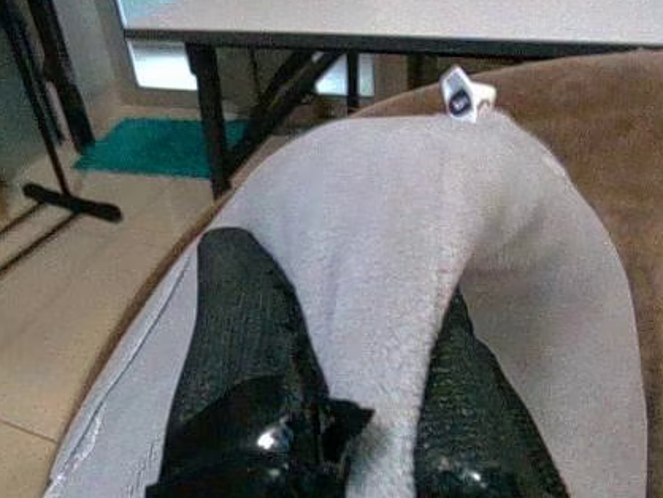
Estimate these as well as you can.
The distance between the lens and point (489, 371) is 3 inches.
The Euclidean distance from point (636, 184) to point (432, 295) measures 17 inches.
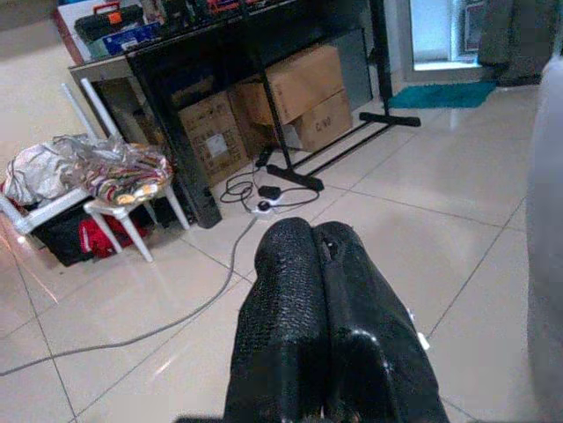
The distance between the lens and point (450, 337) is 31 inches.
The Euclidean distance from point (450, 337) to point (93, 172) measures 45 inches.
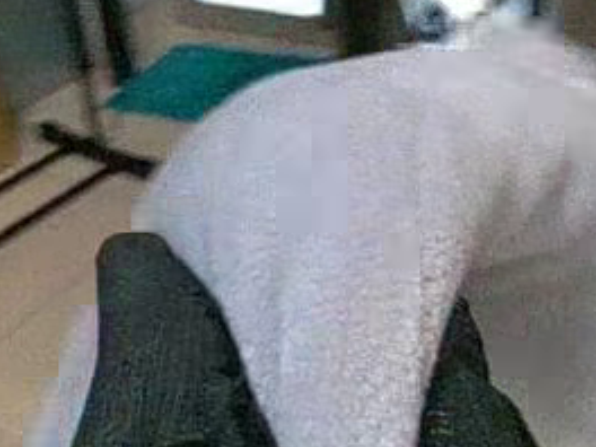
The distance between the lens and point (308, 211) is 3 inches.
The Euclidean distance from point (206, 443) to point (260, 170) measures 1 inch.
